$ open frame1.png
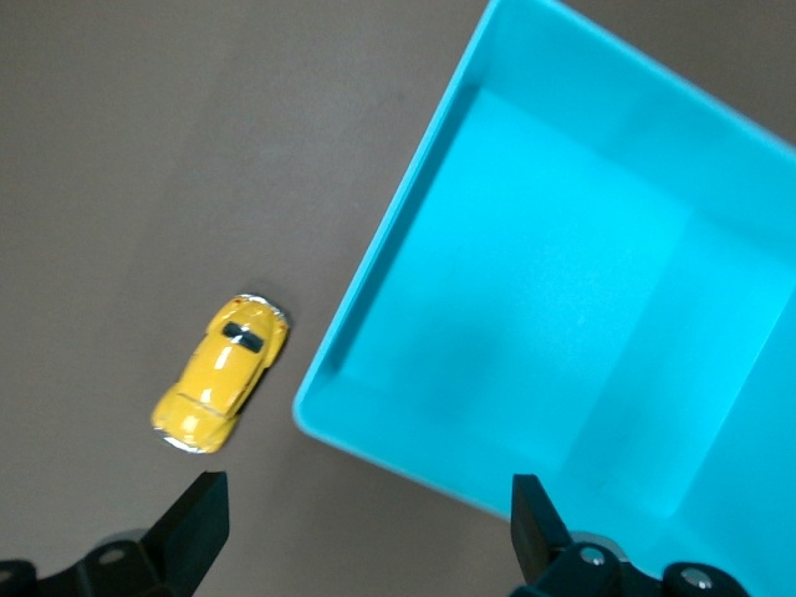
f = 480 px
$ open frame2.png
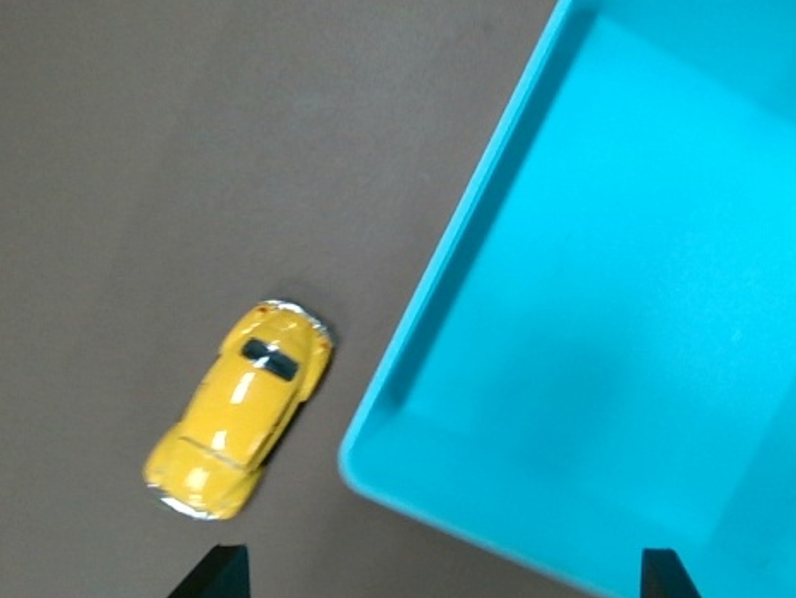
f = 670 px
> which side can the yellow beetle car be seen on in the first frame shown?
left
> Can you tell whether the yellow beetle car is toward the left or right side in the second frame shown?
left
